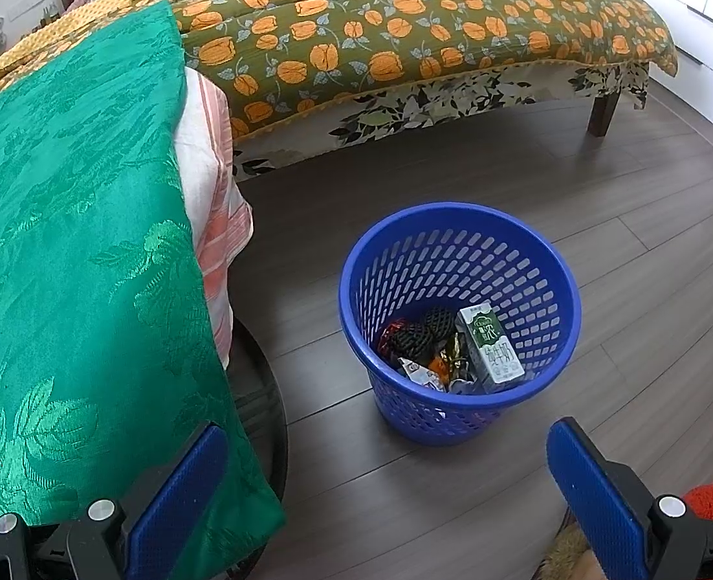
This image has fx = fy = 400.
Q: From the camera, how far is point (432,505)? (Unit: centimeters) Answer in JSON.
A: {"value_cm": 49.5}
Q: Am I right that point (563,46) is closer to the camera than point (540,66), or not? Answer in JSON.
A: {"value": true}
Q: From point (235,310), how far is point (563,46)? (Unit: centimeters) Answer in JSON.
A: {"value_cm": 78.6}
